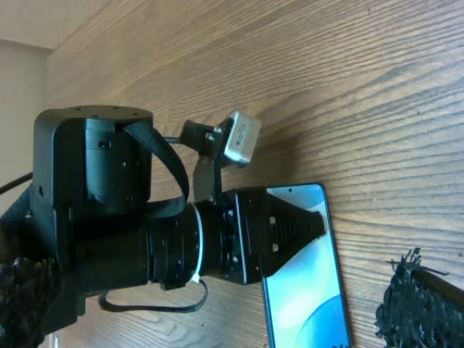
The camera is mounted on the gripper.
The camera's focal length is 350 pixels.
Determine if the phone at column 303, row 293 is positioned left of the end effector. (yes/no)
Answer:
no
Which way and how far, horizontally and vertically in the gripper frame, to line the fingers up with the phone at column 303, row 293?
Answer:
Go 7.0 centimetres to the right and 16.8 centimetres down.
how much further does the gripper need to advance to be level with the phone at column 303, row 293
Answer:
Looks like 15.5 centimetres.
